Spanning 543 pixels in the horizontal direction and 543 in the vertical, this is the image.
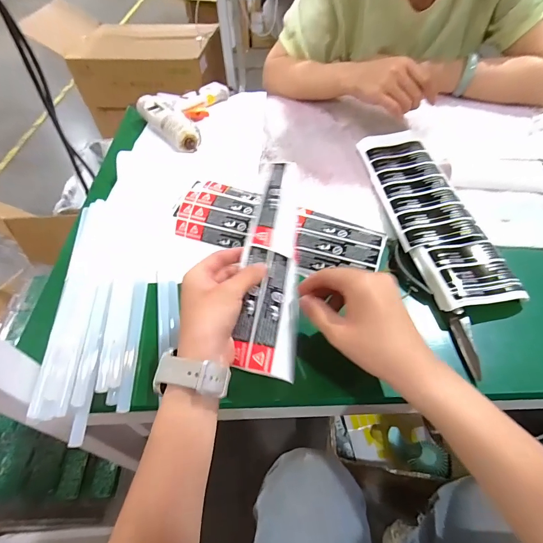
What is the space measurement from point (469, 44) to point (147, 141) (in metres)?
0.61

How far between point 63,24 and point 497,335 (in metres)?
2.45

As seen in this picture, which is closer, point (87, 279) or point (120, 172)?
point (87, 279)

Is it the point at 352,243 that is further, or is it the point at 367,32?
the point at 367,32

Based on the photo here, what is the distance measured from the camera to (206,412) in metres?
0.27

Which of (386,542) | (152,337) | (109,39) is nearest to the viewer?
(152,337)

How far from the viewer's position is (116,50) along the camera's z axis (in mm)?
1632

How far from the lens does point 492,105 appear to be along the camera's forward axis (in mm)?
601

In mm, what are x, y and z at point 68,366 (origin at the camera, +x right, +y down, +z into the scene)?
(-199, 92, 337)

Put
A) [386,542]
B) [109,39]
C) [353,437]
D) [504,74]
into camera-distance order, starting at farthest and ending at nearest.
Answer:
[109,39] → [353,437] → [386,542] → [504,74]

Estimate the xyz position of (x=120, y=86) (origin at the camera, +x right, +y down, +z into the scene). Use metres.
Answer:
(-0.741, -0.908, 1.706)

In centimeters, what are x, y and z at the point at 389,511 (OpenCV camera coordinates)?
(29.6, 60.5, 86.9)

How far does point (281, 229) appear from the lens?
370mm

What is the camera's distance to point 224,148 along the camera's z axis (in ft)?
1.84

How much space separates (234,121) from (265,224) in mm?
329

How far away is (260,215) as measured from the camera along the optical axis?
1.205 ft

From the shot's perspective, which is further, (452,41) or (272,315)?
(452,41)

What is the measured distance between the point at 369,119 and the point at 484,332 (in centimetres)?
41.3

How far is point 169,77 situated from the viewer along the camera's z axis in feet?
5.50

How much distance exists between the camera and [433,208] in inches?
16.89

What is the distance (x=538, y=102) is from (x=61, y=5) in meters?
2.30

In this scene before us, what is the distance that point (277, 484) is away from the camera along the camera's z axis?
0.44 m

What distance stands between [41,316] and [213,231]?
0.22 meters
